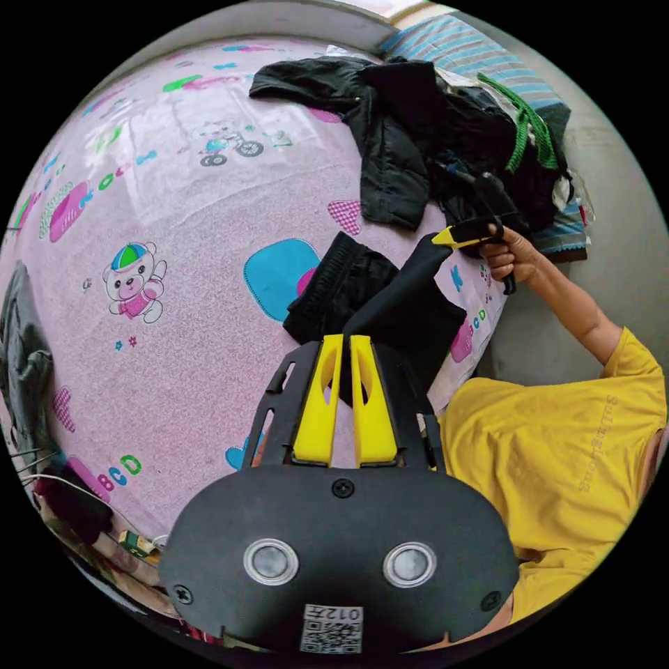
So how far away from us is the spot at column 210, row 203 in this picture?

222mm

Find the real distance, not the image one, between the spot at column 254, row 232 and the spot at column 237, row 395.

246mm

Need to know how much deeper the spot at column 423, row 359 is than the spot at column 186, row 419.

154mm

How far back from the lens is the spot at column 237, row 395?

255mm

